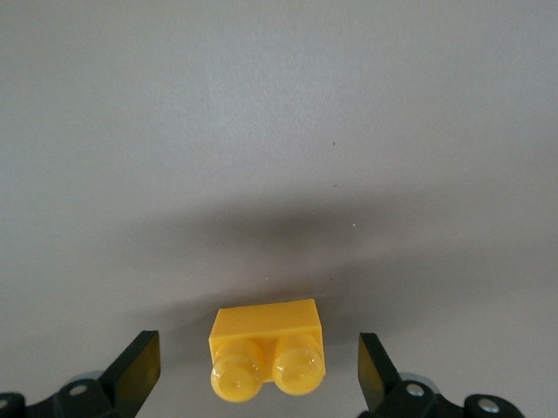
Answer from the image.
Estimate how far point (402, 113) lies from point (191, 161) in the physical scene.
about 12.9cm
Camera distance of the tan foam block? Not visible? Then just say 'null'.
null
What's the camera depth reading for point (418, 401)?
about 9.9cm
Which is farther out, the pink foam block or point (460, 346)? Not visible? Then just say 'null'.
null
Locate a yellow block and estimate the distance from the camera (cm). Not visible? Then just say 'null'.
(268, 351), 18.6cm
